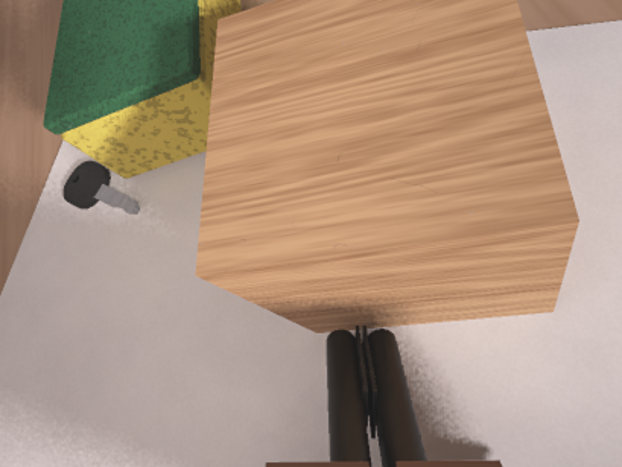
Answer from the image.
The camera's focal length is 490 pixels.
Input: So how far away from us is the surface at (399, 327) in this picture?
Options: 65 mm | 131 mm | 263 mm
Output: 131 mm
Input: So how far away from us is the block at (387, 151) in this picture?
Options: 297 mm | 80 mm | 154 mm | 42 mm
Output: 80 mm
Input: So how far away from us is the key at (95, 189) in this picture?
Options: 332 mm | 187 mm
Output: 187 mm
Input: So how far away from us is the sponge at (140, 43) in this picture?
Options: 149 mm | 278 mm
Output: 149 mm
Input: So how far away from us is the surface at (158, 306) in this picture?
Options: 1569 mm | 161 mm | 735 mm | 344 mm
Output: 161 mm
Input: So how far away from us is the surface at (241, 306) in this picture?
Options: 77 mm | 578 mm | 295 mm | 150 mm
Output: 150 mm
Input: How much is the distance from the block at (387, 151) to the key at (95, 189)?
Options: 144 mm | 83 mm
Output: 144 mm
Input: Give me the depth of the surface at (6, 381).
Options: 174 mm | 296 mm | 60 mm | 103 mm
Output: 174 mm
